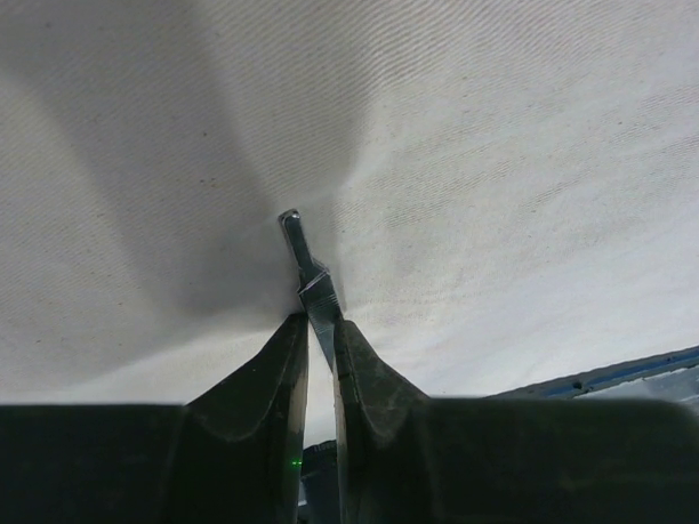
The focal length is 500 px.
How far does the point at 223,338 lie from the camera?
141mm

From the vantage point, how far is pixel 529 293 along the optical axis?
0.174 m

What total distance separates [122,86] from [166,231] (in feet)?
0.109

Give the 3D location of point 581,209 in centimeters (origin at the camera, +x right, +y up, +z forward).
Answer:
(5.9, 1.3, 12.9)

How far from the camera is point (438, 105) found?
82 millimetres

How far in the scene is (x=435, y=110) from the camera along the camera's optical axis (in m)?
0.083

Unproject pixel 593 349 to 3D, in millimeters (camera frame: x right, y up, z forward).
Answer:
(140, -51, 289)

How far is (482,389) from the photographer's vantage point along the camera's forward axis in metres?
0.304

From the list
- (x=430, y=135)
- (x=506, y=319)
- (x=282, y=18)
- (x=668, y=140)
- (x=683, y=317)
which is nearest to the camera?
(x=282, y=18)

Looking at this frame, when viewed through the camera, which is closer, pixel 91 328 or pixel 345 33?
pixel 345 33

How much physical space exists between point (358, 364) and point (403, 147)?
0.043m

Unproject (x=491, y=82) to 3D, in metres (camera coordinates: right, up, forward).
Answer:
(0.023, 0.029, 0.081)

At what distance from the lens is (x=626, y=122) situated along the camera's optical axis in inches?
3.95

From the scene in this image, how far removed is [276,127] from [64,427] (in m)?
0.056

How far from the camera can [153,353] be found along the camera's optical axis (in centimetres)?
13.6

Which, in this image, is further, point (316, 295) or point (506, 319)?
point (506, 319)

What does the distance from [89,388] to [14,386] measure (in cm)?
2.0

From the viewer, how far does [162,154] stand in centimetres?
7.5

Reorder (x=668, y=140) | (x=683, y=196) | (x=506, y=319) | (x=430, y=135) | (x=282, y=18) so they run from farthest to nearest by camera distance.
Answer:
(x=506, y=319) > (x=683, y=196) > (x=668, y=140) > (x=430, y=135) > (x=282, y=18)

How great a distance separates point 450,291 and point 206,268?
0.079 meters

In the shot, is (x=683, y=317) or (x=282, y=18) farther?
(x=683, y=317)

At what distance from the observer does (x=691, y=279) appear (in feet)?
0.699

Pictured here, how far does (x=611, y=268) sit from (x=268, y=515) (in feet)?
0.503
